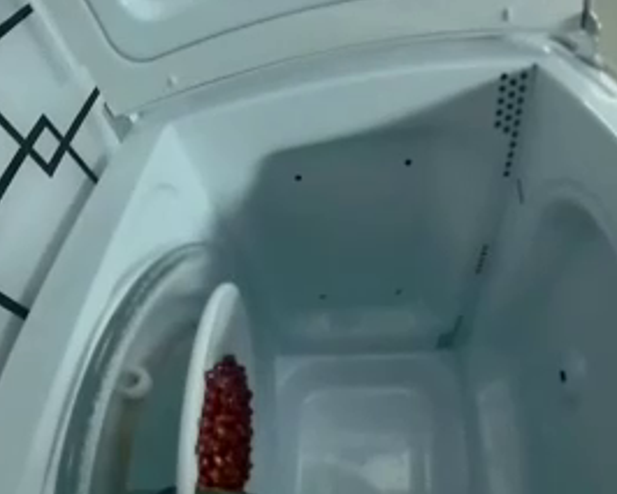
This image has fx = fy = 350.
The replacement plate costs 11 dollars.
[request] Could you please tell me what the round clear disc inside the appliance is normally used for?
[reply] Rotating food as it heats
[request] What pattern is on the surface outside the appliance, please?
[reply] Black geometric lines on white
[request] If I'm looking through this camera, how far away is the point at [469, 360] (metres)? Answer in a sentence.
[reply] Looking through the camera, the point at [469, 360] is about 0.294 m away.
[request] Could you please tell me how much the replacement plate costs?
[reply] 11 dollars
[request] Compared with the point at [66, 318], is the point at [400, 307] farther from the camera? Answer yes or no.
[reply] Yes
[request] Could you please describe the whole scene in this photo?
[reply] The photo looks into an open, white-walled appliance that resembles a microwave, seen at a sideways angle. A pale plate and a bumpy, dark red object are in the foreground, next to a round clear turntable. A white surface with black geometric lines is visible on the left.
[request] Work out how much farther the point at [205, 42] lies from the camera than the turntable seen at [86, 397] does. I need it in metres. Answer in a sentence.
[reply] From the camera, the point at [205, 42] is more distant than the turntable seen at [86, 397] by 0.060 m.
